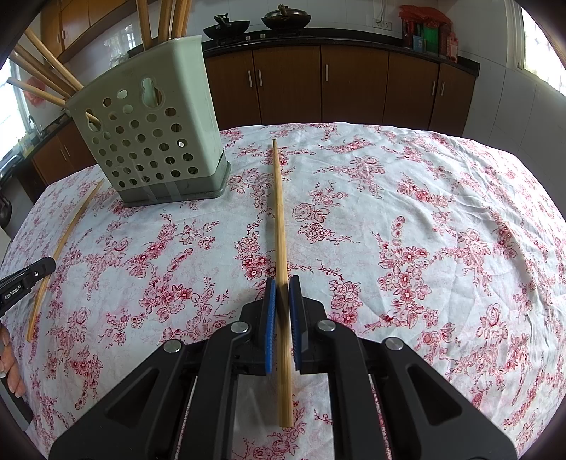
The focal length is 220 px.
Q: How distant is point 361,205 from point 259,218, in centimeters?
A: roughly 8.4 cm
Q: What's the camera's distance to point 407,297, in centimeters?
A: Maybe 11.6 cm.
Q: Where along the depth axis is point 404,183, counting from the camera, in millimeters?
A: The depth is 188 mm.
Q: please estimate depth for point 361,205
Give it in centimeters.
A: It's 17.2 cm away.
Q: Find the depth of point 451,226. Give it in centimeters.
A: About 14.8 cm.
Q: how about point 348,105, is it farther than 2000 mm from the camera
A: no
